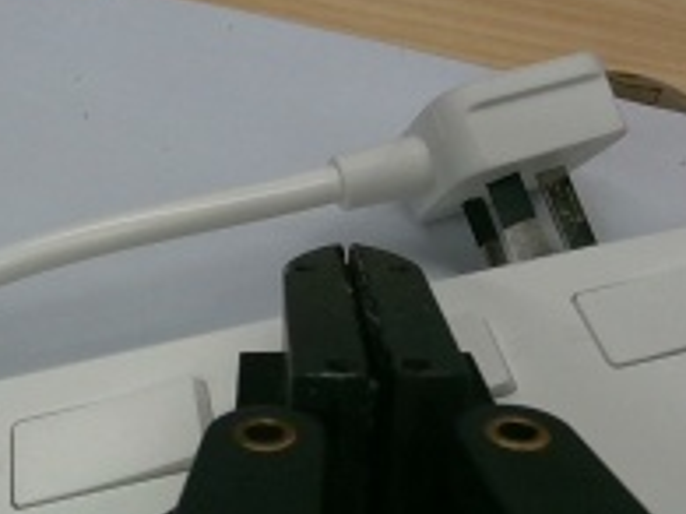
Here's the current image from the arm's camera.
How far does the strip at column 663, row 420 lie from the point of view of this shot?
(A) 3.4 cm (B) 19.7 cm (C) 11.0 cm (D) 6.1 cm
C
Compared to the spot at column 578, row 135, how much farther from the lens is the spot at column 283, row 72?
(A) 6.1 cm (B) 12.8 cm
A
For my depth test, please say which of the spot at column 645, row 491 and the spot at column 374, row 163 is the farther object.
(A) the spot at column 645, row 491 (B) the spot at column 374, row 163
B
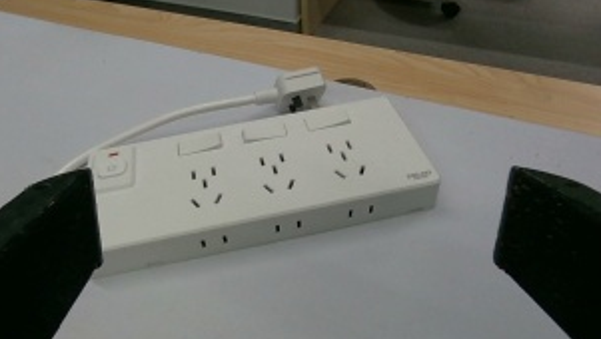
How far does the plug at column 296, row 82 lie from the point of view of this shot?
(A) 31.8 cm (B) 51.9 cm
A
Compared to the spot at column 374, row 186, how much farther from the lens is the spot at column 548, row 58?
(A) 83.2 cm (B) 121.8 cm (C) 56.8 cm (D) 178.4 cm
B
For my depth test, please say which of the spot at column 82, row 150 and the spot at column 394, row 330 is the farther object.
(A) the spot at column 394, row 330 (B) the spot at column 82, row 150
B
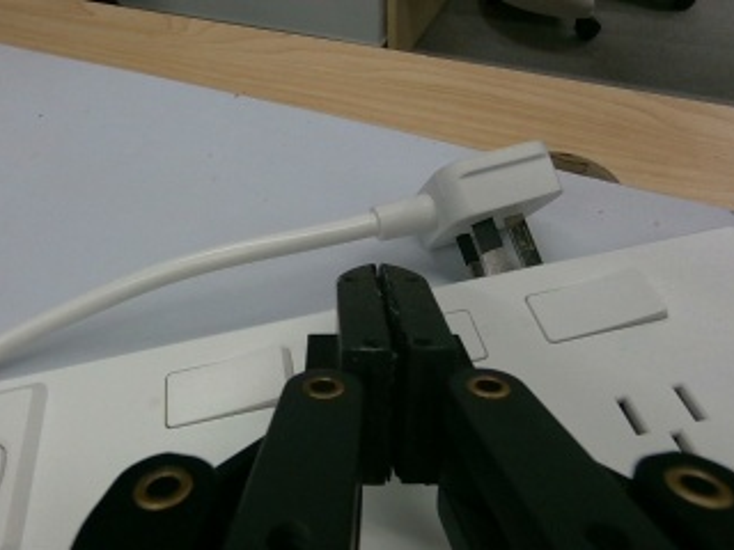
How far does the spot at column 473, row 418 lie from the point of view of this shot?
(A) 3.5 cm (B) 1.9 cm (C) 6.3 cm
C
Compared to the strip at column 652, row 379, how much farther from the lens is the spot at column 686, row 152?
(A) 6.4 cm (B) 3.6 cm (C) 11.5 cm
C
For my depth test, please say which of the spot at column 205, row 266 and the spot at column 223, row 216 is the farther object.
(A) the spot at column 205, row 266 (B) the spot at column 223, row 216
B
